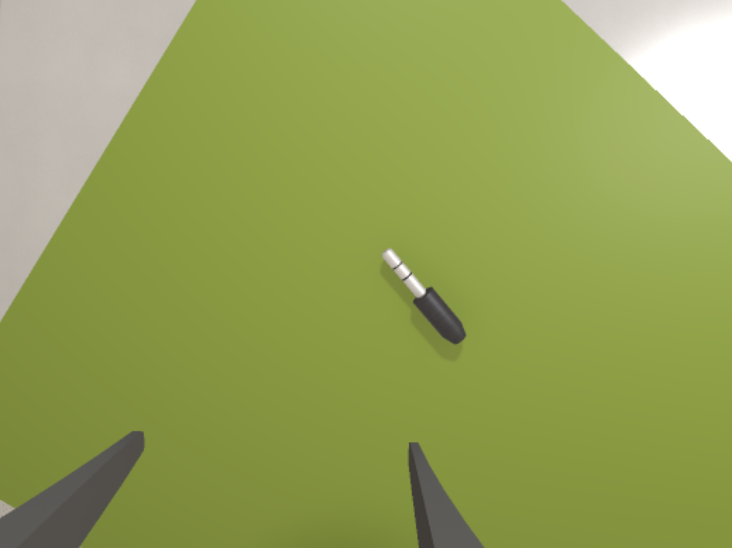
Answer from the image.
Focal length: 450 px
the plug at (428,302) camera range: 23 cm
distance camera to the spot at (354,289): 24 cm
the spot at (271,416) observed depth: 25 cm
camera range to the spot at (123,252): 24 cm
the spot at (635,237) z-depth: 23 cm
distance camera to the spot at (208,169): 23 cm
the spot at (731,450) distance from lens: 26 cm
